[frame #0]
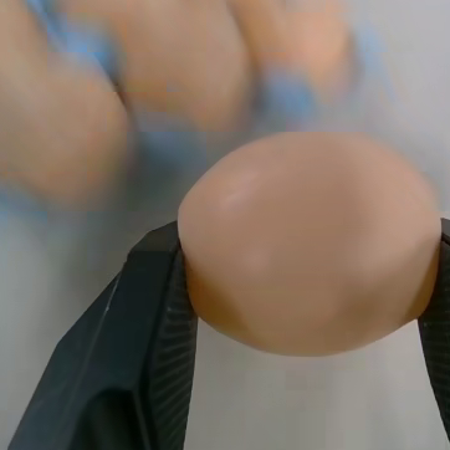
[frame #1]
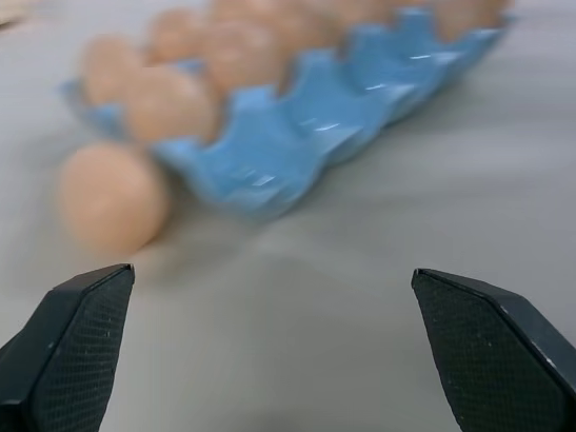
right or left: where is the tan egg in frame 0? right
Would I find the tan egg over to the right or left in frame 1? left
